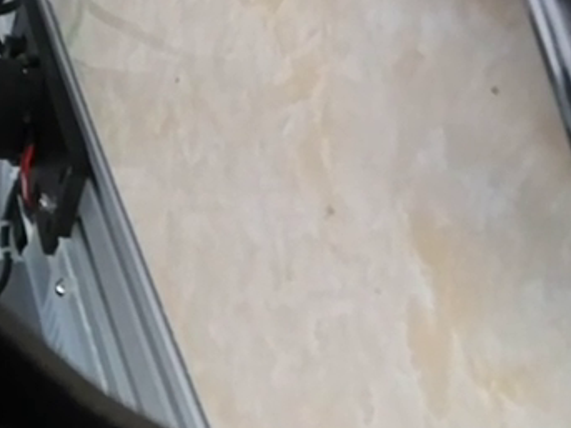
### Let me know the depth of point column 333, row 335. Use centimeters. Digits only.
23.8

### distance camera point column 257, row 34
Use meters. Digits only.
0.285

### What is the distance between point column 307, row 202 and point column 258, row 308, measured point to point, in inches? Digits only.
1.8

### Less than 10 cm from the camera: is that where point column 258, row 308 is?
No.

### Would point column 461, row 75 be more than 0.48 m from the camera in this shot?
No.

